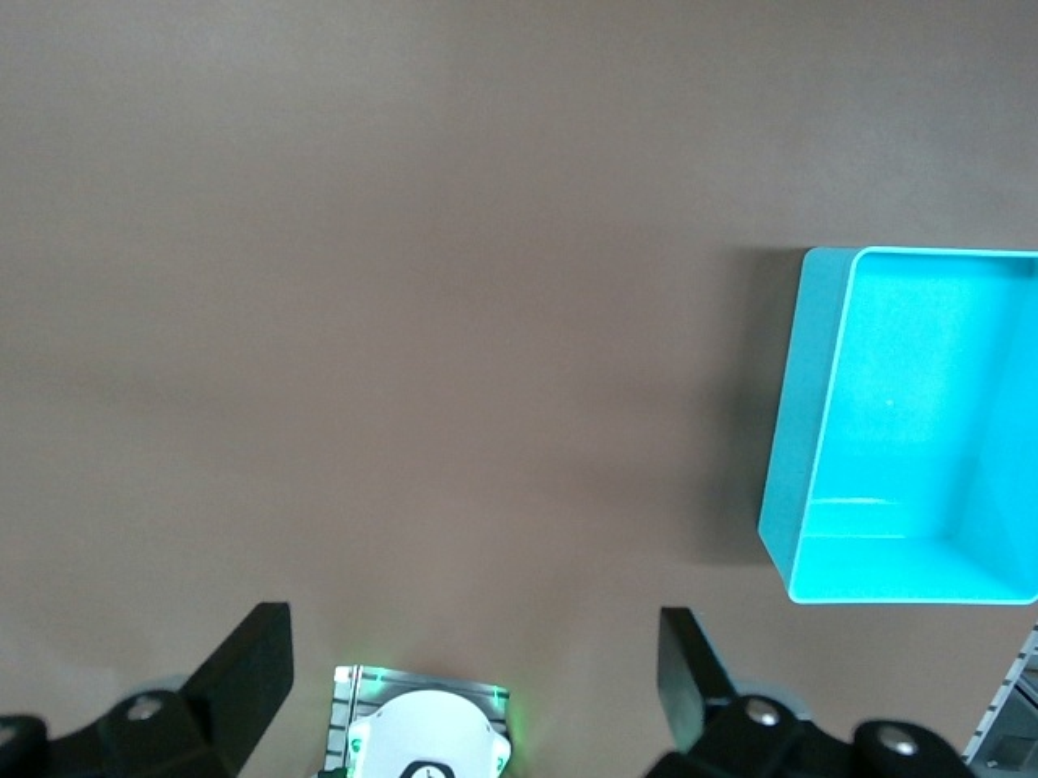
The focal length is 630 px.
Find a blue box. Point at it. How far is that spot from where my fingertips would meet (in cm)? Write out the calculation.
Where the fingertips would meet: pixel (481, 619), depth ≈ 16.4 cm
Blue box: pixel (902, 485), depth ≈ 64.9 cm
Forward = object depth − fingertip depth = 64.9 − 16.4 = 48.5 cm
Right of the fingertips ≈ 40.7 cm
Down from the fingertips ≈ 3.8 cm
Total distance = √(forward² + right² + down²) = √(48.5² + 40.7² + 3.8²) = 63.4 cm
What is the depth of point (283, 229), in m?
0.553
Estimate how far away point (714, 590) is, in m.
0.687
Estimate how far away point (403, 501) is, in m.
0.640
